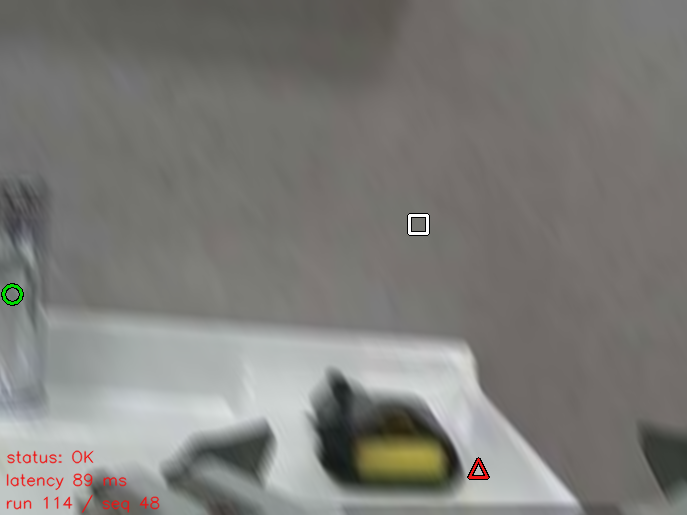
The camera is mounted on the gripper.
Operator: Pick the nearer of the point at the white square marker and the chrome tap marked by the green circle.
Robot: the chrome tap marked by the green circle
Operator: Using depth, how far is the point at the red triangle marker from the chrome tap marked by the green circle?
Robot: 39.8 cm
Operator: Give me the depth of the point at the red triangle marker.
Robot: 59.0 cm
